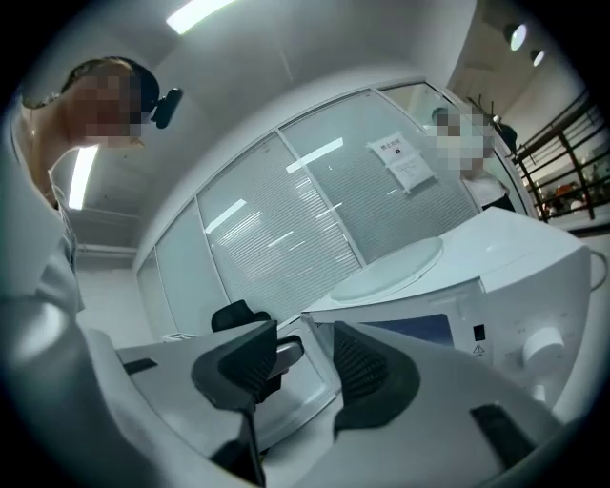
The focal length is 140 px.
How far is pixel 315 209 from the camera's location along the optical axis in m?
0.99

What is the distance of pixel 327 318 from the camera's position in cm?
27.8

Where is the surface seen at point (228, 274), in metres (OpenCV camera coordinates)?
(-0.651, 0.215, 1.125)

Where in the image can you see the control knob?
(538, 348)

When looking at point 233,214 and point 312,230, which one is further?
point 233,214

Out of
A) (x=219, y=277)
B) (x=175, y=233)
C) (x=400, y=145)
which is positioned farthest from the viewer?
(x=175, y=233)

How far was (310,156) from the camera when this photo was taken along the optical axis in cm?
102.4

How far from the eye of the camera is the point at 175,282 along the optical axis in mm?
1313

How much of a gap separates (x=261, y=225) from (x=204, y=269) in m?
0.73

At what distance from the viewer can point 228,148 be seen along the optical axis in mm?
1245

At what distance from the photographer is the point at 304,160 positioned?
103.2 centimetres

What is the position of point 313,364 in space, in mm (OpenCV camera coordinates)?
(19, 276, 292)

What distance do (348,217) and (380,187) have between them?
32.4 centimetres

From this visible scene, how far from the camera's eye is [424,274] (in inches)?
6.35

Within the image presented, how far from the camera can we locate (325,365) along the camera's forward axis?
0.30 m

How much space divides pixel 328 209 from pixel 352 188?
22.7 centimetres

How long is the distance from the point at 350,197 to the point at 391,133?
0.69 m

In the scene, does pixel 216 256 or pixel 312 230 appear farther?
pixel 216 256
